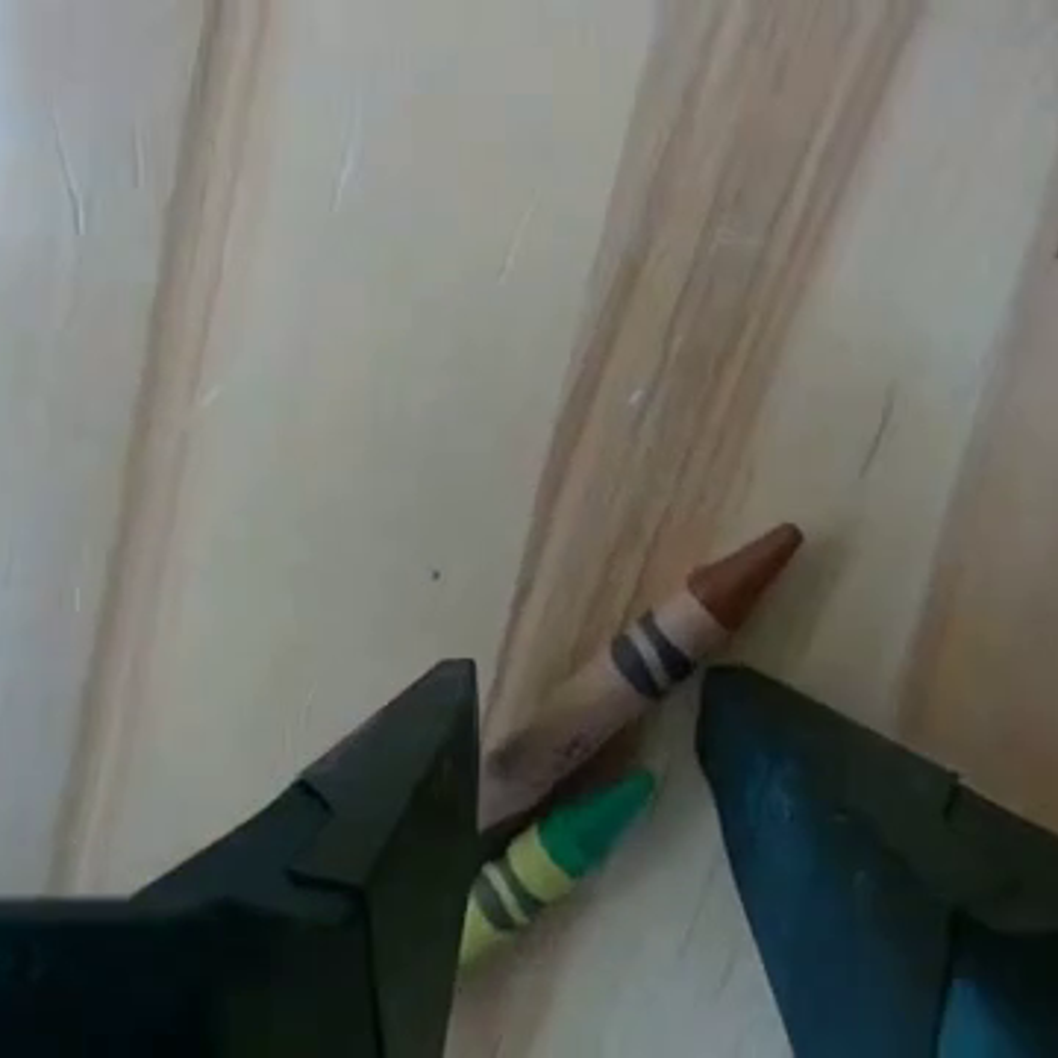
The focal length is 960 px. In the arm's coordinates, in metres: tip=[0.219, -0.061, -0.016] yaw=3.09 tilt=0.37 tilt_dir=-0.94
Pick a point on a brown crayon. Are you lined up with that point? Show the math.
Brown crayon: pixel (668, 639)
Going straight down, the gripper lands at: (601, 705)
Gap right in the picture ≈ 0.008 m
Gap up in the picture ≈ 0.009 m
Picture right, in the arm's axes = (cos(yaw), sin(yaw)) = (cos(3.09), sin(3.09)) = (-0.999, 0.052)
Picture up, in the arm's axes = (-sin(yaw), cos(yaw)) = (-0.052, -0.999)
Move = gap right * picture right + gap up * picture up = 0.008 * (-0.999, 0.052) + 0.009 * (-0.052, -0.999) = (-0.008, -0.009) m
New position = tip + move = (0.219, -0.061) + (-0.008, -0.009) = (0.211, -0.070) m
Distance to move = sqrt((-0.008)^2 + (-0.009)^2) = 0.012 m
Lined up (within 0.02 m)? 0.012 < 0.02, so yes
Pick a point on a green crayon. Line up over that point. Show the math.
Green crayon: pixel (559, 856)
Going straight down, the gripper lands at: (601, 705)
Gap right in the picture ≈ -0.004 m
Gap up in the picture ≈ -0.015 m
Picture right, in the arm's axes = (cos(yaw), sin(yaw)) = (cos(3.09), sin(3.09)) = (-0.999, 0.052)
Picture up, in the arm's axes = (-sin(yaw), cos(yaw)) = (-0.052, -0.999)
Move = gap right * picture right + gap up * picture up = -0.004 * (-0.999, 0.052) + (-0.015) * (-0.052, -0.999) = (0.005, 0.015) m
New position = tip + move = (0.219, -0.061) + (0.005, 0.015) = (0.224, -0.046) m
Distance to move = sqrt(0.005^2 + 0.015^2) = 0.016 m
Lined up before the move (within 0.02 m)? 0.016 < 0.02, so yes
